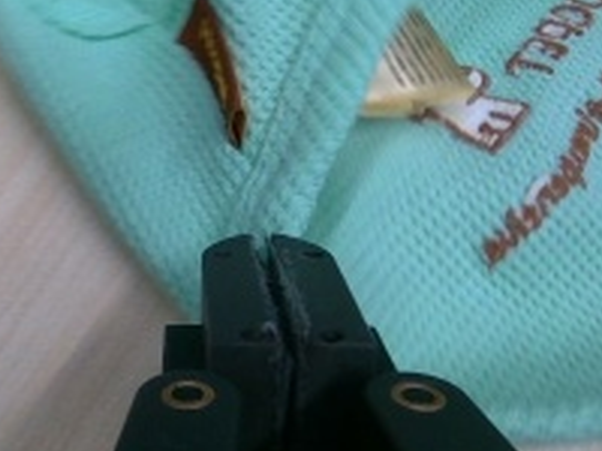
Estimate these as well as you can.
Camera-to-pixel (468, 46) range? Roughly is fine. ~15 cm
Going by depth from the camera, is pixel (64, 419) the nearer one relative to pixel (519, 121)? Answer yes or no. yes
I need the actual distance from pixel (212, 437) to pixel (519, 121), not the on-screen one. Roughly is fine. ~10 cm
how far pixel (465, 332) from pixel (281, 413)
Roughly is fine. ~5 cm
